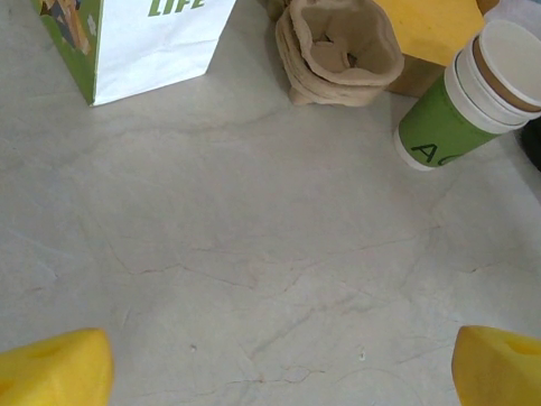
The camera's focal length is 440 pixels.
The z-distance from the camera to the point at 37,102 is 34.0 cm.
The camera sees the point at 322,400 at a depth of 33.1 cm.
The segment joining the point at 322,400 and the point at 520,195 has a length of 34.5 cm.
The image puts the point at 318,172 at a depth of 41.3 cm.
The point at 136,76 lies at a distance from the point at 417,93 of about 31.5 cm.
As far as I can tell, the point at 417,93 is 49.9 cm from the camera.
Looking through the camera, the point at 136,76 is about 35.0 cm away.
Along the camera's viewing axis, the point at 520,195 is 50.6 cm out.
